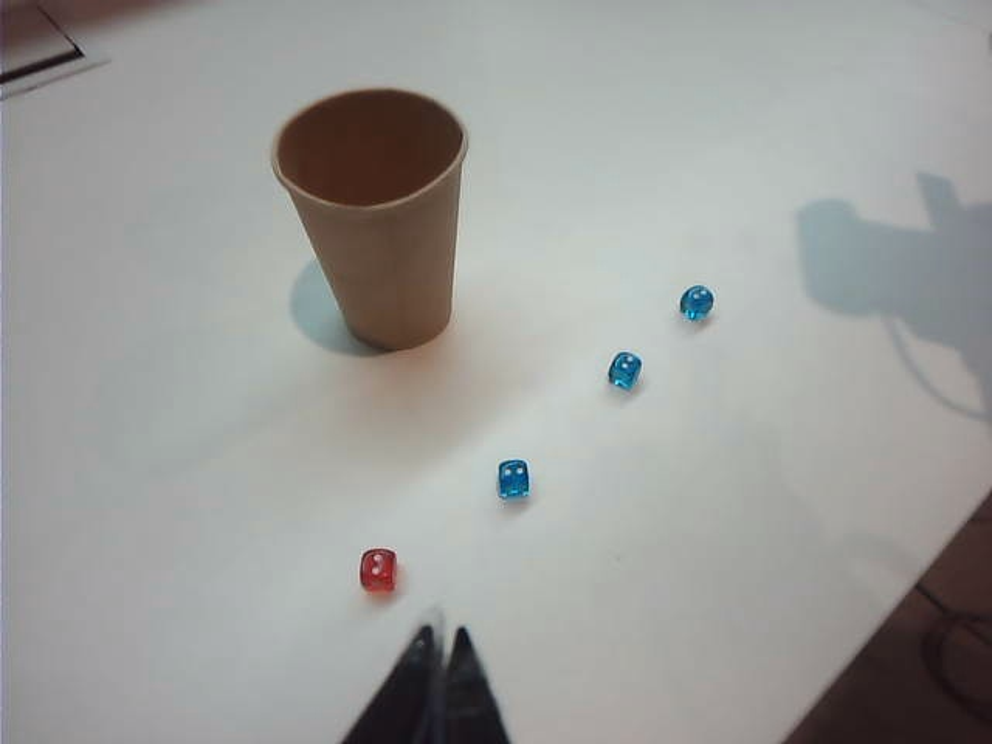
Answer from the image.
**Question:** Can I get the width of the cup at x=366, y=161 (cm)? Leave out the unit.
**Answer:** 6.3

**Question:** Estimate the actual length of the cup at x=366, y=161. In cm, please. Leave out the unit.
**Answer:** 10.5

**Question:** Is the cup at x=366, y=161 nearer to the camera than the small translucent red dice at x=377, y=572, or the other way round?
**Answer:** small translucent red dice

**Question:** What's the length of the vector from the small translucent red dice at x=377, y=572 to the blue die at x=515, y=481 (cm)? Leave out the unit.
**Answer:** 6.2

**Question:** distance from camera to the blue die at x=515, y=481 (cm)? Leave out the unit.
**Answer:** 27.5

